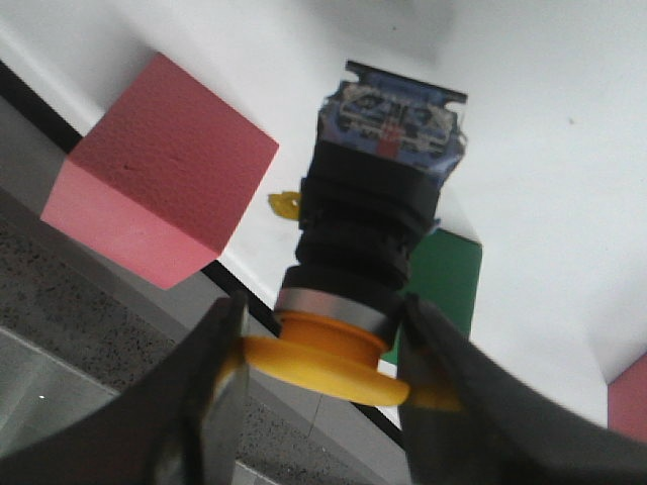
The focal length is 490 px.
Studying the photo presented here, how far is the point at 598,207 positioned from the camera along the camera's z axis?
0.594 feet

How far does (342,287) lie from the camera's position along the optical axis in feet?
0.35

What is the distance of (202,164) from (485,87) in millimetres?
104

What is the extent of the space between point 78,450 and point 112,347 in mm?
214

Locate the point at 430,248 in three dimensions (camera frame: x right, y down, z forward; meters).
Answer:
(0.046, 0.012, 0.215)

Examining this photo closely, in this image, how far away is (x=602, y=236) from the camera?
192 millimetres

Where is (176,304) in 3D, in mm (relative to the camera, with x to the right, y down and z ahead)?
(-88, 50, 297)

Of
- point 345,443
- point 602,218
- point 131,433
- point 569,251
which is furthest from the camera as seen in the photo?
point 345,443

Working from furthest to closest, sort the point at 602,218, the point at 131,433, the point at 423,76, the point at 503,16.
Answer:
the point at 602,218 → the point at 423,76 → the point at 503,16 → the point at 131,433

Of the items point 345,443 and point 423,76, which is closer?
point 423,76

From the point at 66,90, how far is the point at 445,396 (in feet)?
0.74

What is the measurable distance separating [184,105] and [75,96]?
0.260 ft

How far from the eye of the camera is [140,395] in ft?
0.25

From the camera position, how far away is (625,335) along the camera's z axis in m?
0.24

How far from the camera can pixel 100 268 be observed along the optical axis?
10.22 inches

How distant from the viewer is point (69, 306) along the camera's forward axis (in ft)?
0.79

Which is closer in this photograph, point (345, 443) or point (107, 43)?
point (107, 43)

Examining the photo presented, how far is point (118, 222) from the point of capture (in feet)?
0.61

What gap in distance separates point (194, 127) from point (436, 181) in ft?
0.36

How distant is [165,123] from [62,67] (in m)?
0.08

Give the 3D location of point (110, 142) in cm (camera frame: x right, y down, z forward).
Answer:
(-7.3, -2.6, 17.1)

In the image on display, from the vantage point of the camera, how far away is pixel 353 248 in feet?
0.36

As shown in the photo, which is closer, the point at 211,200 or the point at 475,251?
the point at 211,200
